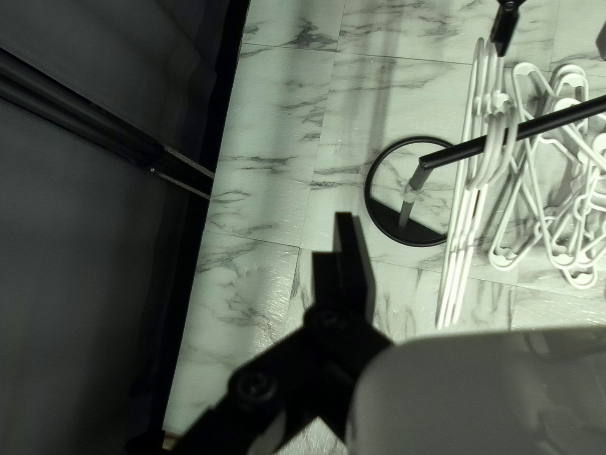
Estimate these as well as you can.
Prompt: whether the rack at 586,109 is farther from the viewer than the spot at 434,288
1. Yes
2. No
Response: 2

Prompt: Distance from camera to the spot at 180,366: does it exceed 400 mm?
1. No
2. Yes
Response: 2

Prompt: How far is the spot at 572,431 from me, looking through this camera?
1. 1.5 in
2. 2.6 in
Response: 2

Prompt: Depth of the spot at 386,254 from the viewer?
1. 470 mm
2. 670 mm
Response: 2

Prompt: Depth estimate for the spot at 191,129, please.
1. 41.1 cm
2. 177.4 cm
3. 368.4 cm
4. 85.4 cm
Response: 4

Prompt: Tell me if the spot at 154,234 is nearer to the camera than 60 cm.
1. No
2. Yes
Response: 1

